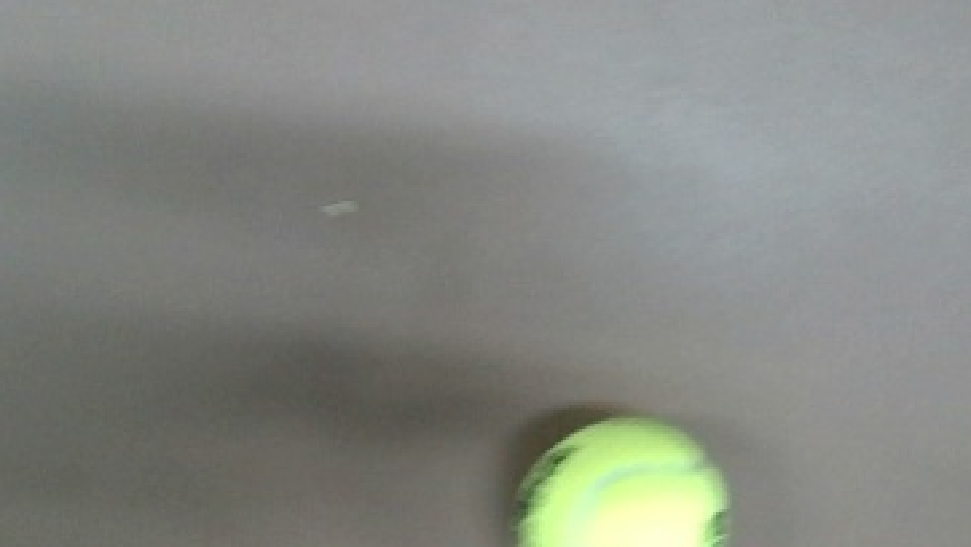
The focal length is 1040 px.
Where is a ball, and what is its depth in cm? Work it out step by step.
Location: (620, 505)
Edge pixels: (516, 526), (725, 526)
Size in pixels = 725 - 516 = 209 px
Physical size ≈ 7.0 cm
Distance = focal length * physical size / size in pixels = 1040 * 7.0 / 209 = 34.8 cm
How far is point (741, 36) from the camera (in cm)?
36.5
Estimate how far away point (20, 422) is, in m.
0.357
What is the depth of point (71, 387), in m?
0.357
